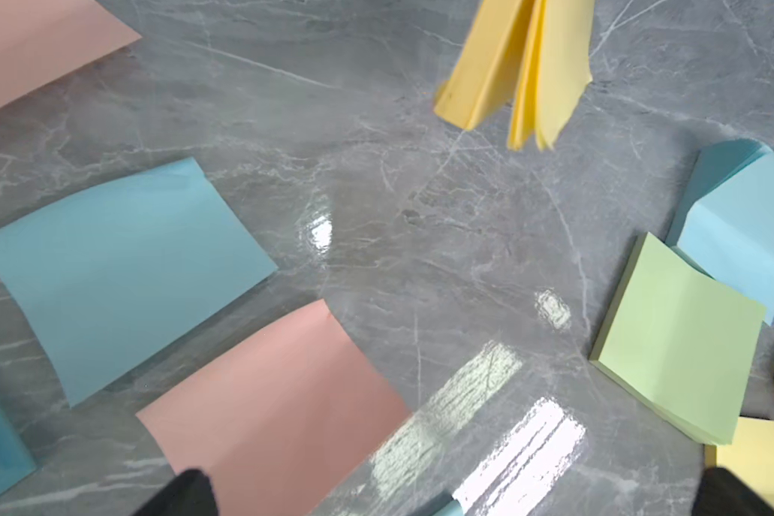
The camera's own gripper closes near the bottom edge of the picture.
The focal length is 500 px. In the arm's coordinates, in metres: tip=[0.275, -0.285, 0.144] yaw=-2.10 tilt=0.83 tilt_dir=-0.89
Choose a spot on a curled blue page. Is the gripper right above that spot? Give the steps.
Curled blue page: at (126, 268)
Spot straight below the gripper: (358, 437)
Offset right in the image ≈ -0.087 m
Offset up in the image ≈ 0.057 m
Image right, in the arm's axes = (cos(yaw), sin(yaw)) = (cos(-2.10), sin(-2.10)) = (-0.505, -0.863)
Image up, in the arm's axes = (-sin(yaw), cos(yaw)) = (0.863, -0.505)
Move = offset right × image right + offset up × image up = -0.087 × (-0.505, -0.863) + 0.057 × (0.863, -0.505) = (0.093, 0.046) m
Goal = tip + move = (0.275, -0.285) + (0.093, 0.046) = (0.368, -0.239) m
Distance to move = √(0.093² + 0.046²) = 0.104 m
Lined up (within 0.02 m)? 0.104 ≥ 0.02, so no
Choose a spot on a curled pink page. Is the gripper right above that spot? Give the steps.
Curled pink page: at (276, 423)
Spot straight below the gripper: (358, 437)
Offset right in the image ≈ -0.028 m
Offset up in the image ≈ 0.004 m
Image right, in the arm's axes = (cos(yaw), sin(yaw)) = (cos(-2.10), sin(-2.10)) = (-0.505, -0.863)
Image up, in the arm's axes = (-sin(yaw), cos(yaw)) = (0.863, -0.505)
Move = offset right × image right + offset up × image up = -0.028 × (-0.505, -0.863) + 0.004 × (0.863, -0.505) = (0.018, 0.022) m
Goal = tip + move = (0.275, -0.285) + (0.018, 0.022) = (0.293, -0.263) m
Distance to move = √(0.018² + 0.022²) = 0.028 m
Lined up (within 0.02 m)? 0.028 ≥ 0.02, so no
